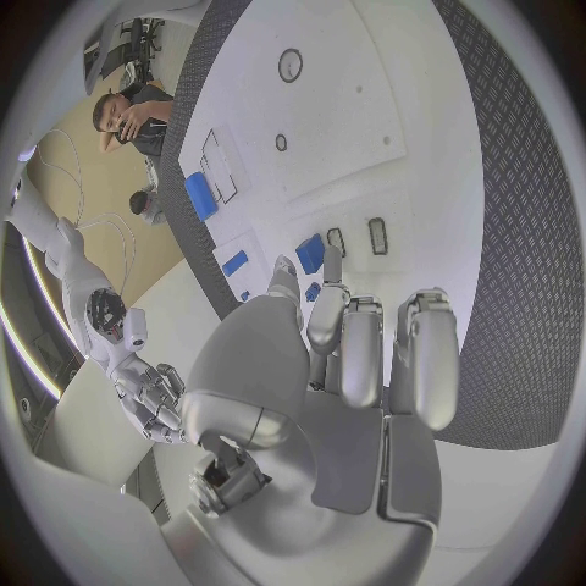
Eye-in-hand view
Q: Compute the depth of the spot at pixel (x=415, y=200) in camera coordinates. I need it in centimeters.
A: The depth is 8.7cm.
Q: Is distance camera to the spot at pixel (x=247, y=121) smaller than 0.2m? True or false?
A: true
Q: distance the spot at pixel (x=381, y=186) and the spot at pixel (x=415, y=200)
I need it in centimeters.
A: Roughly 2.5cm in a straight line.
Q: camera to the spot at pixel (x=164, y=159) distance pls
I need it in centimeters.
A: It's roughly 27.4cm from the lens.
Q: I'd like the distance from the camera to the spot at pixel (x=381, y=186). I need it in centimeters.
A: Somewhere near 9.5cm.
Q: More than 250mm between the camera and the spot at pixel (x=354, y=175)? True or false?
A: false
